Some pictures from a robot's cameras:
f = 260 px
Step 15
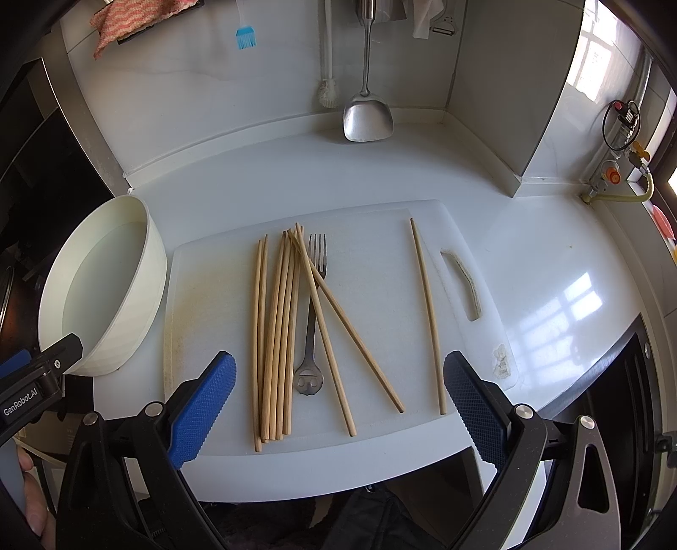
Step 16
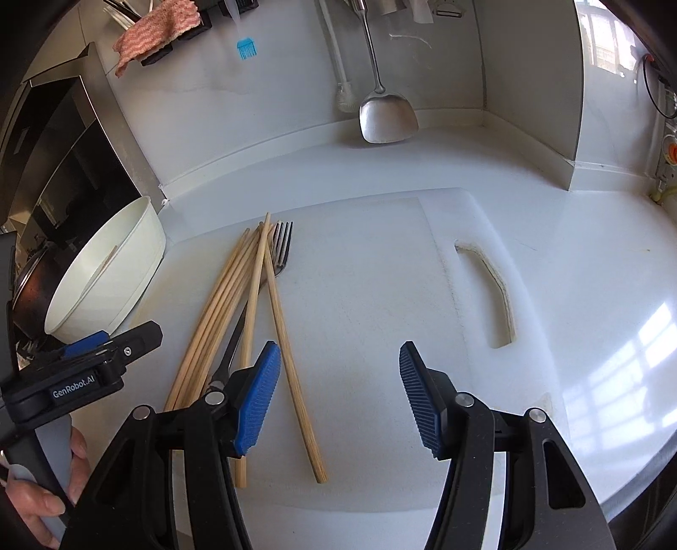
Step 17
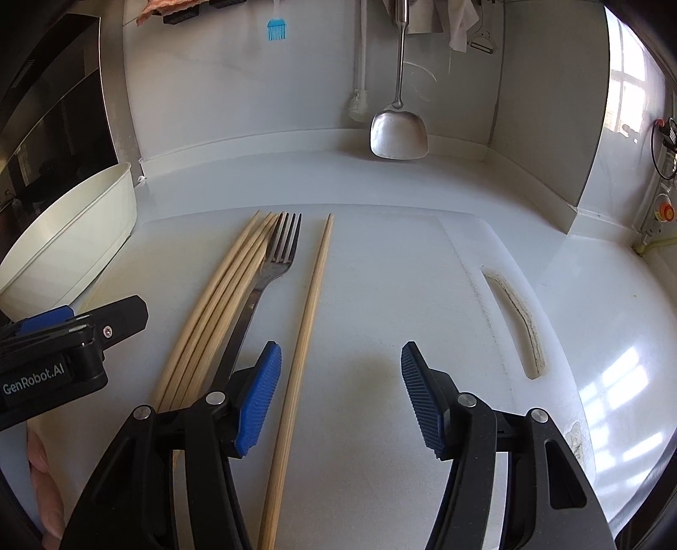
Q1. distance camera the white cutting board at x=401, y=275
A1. 17.6 centimeters

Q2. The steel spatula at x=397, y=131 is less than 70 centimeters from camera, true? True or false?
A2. True

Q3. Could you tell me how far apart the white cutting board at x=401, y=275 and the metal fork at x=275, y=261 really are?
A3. 8.9 centimeters

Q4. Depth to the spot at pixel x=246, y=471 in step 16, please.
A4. 12.2 centimeters

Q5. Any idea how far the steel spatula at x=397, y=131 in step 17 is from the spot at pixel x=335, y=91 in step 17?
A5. 14.4 centimeters

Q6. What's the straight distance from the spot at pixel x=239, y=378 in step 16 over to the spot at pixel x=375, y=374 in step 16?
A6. 8.5 centimeters

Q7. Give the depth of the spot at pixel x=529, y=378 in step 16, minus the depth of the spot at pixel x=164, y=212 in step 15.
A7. -24.8 centimeters

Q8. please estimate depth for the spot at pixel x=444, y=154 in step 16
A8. 33.0 centimeters

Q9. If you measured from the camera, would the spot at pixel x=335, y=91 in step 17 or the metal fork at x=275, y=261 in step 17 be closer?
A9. The metal fork at x=275, y=261 in step 17

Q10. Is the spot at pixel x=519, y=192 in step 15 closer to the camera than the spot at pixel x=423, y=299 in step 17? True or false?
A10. False

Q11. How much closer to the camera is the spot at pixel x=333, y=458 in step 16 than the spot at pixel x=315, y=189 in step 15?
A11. 25.2 centimeters

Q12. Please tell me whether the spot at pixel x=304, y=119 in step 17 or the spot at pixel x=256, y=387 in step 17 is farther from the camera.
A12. The spot at pixel x=304, y=119 in step 17

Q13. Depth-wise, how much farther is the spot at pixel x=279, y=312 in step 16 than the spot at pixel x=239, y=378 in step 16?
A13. 9.6 centimeters

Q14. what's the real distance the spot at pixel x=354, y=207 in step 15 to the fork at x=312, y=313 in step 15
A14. 16.4 centimeters

